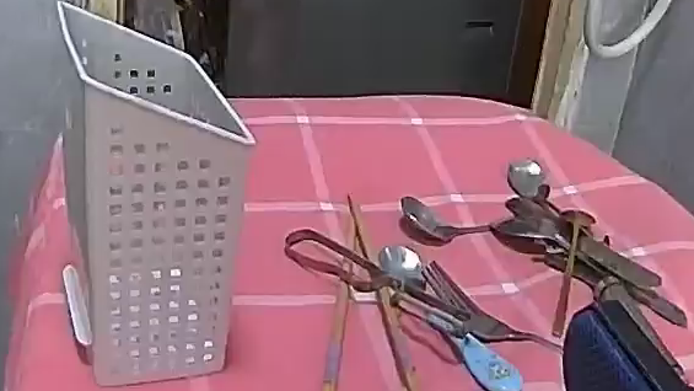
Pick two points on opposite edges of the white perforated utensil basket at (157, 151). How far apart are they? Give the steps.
Physical size ≈ 18.1 cm
Opposite edges: (155, 40), (168, 378)
Size in the image = √((168 - 155)² + (378 - 40)²) = 338 px
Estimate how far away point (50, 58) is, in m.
0.97
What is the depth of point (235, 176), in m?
0.33
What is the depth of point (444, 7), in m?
1.46
